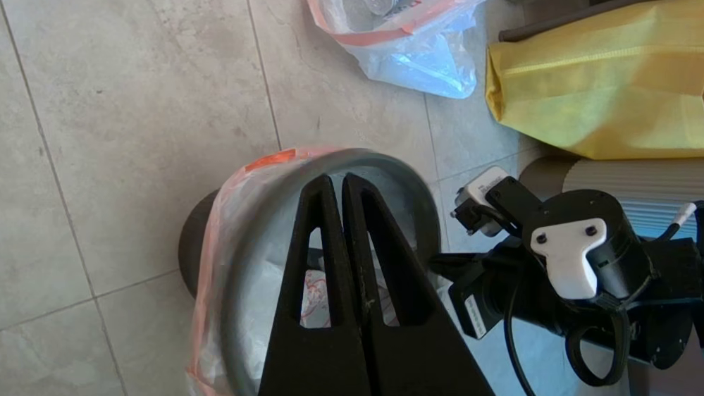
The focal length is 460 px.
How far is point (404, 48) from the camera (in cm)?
62.1
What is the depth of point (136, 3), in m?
0.598
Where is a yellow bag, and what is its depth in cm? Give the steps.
Pixel: (610, 76)
Opposite edges: (617, 8), (621, 159)
Apparent size = sqrt((621 - 617)^2 + (159 - 8)^2) = 151 px
True size ≈ 24.8 cm
Distance from the camera = focal length * true size / apparent size = 460 * 24.8 / 151 = 75.5 cm
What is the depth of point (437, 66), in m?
0.679
